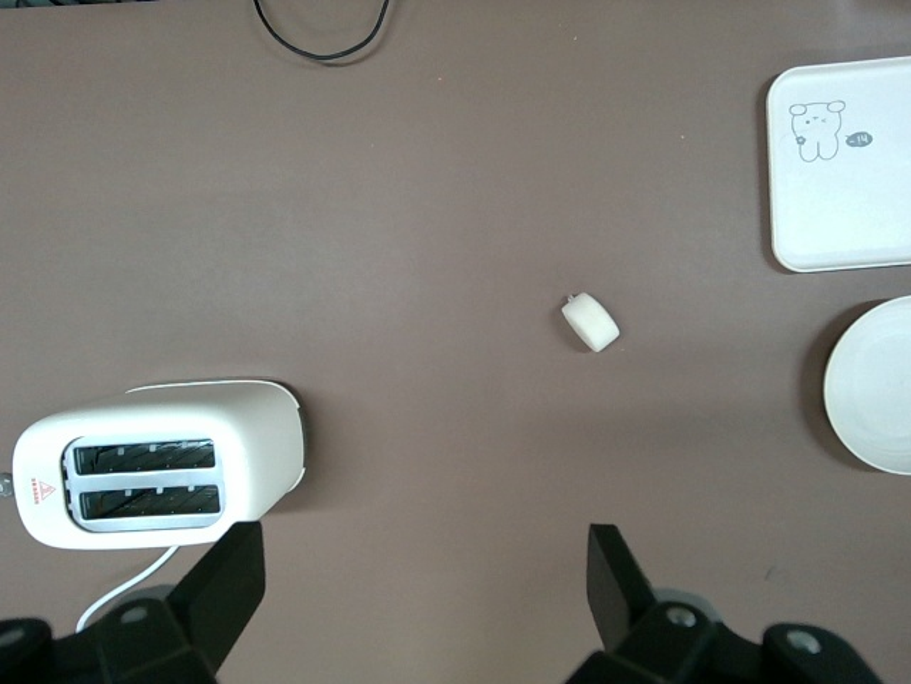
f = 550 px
<question>What's the actual width across the bun?</question>
<answer>4.1 centimeters or so.</answer>
<question>how long is the bun actually, not in the image</question>
<answer>It's about 6.8 centimeters long.</answer>
<question>i need the depth for the tray</question>
<answer>Around 60.7 centimeters.</answer>
<question>How far does the camera sit from the plate?</question>
<answer>About 61.8 centimeters.</answer>
